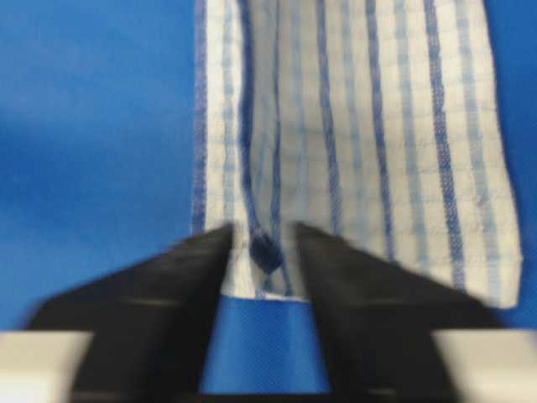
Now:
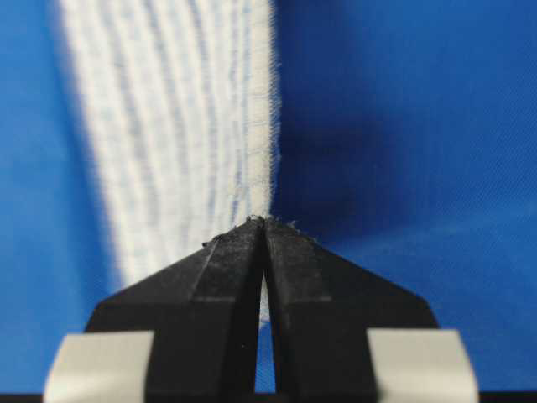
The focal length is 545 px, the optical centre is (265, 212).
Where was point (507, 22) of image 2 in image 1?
out of view
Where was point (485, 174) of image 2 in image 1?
out of view
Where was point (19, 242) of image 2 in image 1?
[187, 155]
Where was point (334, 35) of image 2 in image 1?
out of view
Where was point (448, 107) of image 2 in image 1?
out of view
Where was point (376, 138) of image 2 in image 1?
out of view
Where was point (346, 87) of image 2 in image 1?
out of view
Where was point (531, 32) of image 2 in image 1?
out of view
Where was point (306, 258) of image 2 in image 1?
on the gripper
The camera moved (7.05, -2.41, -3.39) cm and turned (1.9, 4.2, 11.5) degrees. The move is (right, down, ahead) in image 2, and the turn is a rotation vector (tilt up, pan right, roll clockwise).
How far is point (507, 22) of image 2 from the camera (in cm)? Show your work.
Same point in image 1: out of view, so can't triangulate
Depth ~ 28.0 cm
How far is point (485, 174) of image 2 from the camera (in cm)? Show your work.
Same point in image 1: out of view, so can't triangulate
Depth ~ 26.9 cm
